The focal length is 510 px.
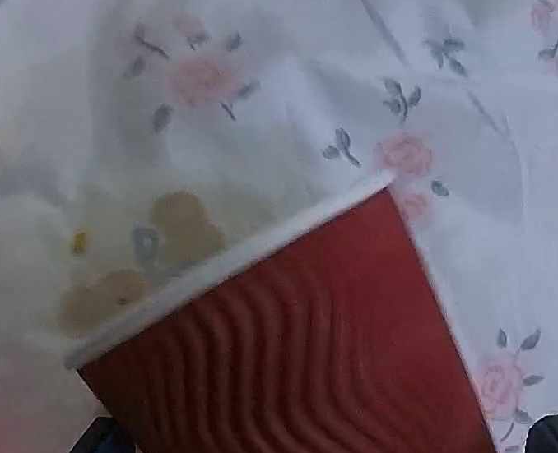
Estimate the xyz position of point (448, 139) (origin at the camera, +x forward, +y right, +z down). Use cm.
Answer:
(17.3, 6.0, -3.2)

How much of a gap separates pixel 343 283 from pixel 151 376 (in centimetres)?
3.9

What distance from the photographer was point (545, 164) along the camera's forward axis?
0.18 metres

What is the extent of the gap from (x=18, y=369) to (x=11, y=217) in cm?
5.0

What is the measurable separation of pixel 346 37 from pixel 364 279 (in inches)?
4.60

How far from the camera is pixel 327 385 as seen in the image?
8.6cm

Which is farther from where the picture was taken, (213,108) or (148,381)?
(213,108)

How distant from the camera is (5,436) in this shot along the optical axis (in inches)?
5.37

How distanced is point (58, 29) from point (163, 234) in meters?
0.09

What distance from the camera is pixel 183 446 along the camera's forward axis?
0.09m

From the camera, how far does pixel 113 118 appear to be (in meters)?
0.16

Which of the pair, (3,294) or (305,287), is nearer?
(305,287)

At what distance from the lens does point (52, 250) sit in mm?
153

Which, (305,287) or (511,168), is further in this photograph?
(511,168)

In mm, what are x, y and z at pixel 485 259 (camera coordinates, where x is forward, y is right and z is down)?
(166, 71, 11)

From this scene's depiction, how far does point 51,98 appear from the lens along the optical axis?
0.534 ft

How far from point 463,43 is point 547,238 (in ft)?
0.27

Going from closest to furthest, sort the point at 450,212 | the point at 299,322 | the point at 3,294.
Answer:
the point at 299,322, the point at 3,294, the point at 450,212

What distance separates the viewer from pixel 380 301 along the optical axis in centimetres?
9.1

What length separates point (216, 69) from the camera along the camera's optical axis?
0.17 metres

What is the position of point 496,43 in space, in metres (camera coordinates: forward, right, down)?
(0.183, 0.086, -0.077)

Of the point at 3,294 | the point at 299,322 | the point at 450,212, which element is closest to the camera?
the point at 299,322

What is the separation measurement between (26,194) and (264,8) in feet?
0.34
